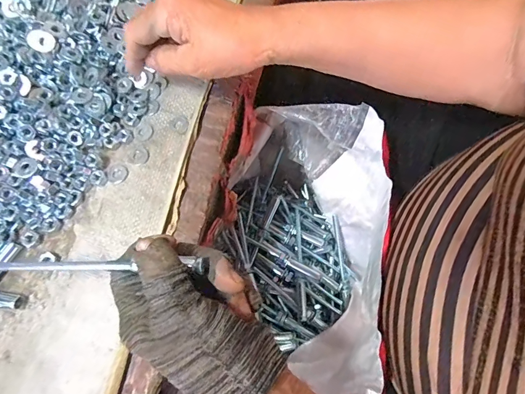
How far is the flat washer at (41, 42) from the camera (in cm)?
34.6
